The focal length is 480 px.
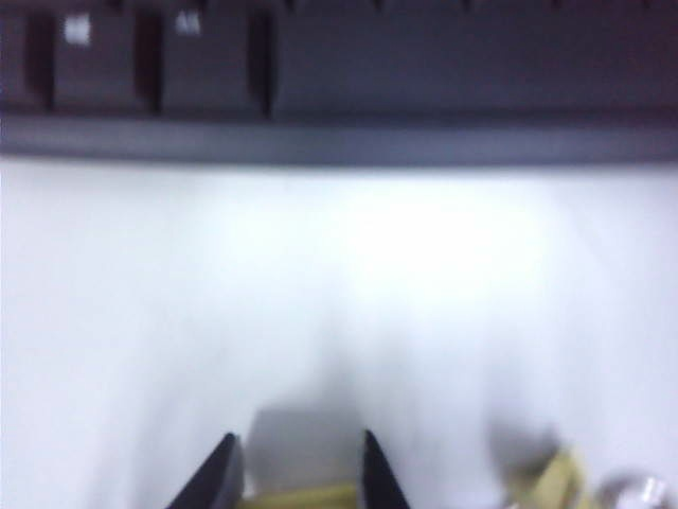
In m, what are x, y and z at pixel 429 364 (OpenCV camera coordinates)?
(0.017, 0.023, 0.102)

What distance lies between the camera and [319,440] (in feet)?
0.330

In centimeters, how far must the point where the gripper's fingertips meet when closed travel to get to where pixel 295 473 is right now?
0.9

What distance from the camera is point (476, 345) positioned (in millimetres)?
103

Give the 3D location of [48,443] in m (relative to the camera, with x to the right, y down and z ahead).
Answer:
(-0.063, 0.040, 0.102)

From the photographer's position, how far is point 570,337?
0.103 meters

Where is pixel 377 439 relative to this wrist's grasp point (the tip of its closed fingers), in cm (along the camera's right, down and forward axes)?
(1.5, 0.0, 0.5)

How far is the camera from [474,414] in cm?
10.1

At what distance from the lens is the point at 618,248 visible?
0.105m

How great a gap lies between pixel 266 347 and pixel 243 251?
22 millimetres

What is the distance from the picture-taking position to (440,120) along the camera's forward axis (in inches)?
3.73

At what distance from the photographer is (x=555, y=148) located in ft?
0.321

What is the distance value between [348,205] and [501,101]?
38 mm

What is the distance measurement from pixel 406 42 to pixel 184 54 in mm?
42

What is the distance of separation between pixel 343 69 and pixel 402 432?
0.074 meters

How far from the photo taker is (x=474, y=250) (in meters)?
0.106

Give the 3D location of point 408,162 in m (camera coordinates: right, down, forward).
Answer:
(0.013, -0.019, 0.101)

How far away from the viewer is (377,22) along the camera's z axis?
0.091 m

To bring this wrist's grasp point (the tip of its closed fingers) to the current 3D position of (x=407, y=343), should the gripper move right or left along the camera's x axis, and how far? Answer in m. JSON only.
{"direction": "right", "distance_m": 0.022}

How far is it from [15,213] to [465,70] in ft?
0.335

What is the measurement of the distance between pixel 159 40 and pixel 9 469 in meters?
0.094
